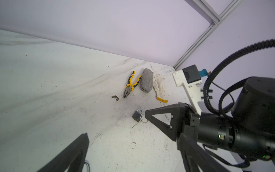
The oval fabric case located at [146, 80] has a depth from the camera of 19.3 inches.
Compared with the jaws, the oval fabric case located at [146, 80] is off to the right.
